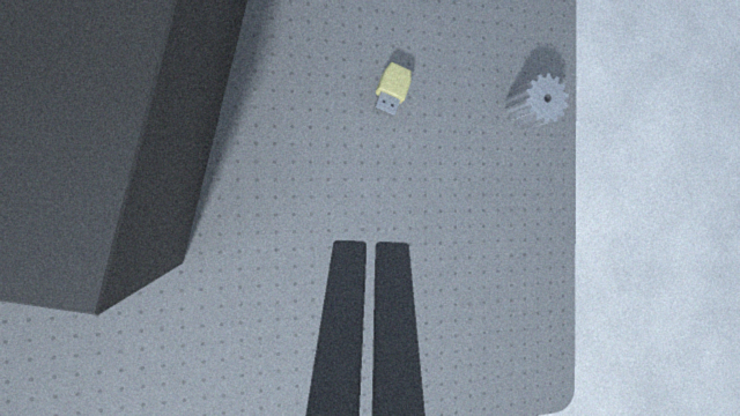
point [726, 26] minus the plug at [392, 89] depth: 7.6 centimeters
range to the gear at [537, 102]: 22.8 centimeters
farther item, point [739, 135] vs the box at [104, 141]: point [739, 135]
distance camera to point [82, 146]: 11.2 centimeters
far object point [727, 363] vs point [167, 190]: point [727, 363]
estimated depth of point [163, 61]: 11.8 centimeters
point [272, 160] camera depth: 21.7 centimeters
